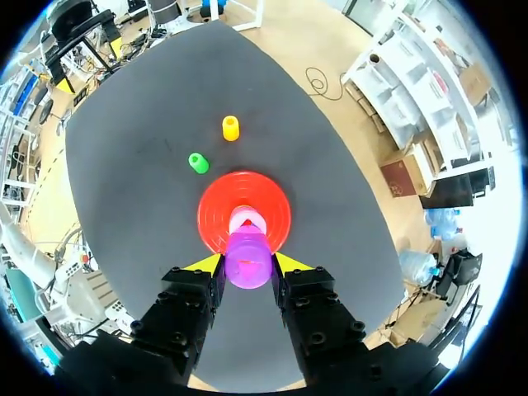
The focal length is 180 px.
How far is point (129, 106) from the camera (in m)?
0.33
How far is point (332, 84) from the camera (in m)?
1.21
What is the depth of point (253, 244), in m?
0.12
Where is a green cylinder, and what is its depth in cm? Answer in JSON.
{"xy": [199, 162], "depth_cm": 28.2}
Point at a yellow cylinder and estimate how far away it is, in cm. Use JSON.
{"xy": [229, 124], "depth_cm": 30.0}
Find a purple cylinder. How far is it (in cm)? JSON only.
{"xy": [248, 253], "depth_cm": 11.9}
